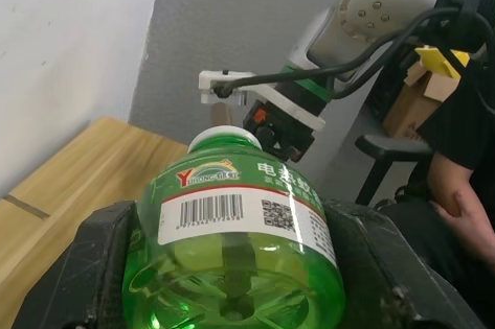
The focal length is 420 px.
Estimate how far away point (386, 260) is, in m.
0.065
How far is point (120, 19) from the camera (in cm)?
54.2
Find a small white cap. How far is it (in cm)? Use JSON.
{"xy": [220, 130], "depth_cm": 10.9}
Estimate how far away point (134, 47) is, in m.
0.640
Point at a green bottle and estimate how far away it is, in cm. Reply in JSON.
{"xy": [231, 278], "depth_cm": 6.9}
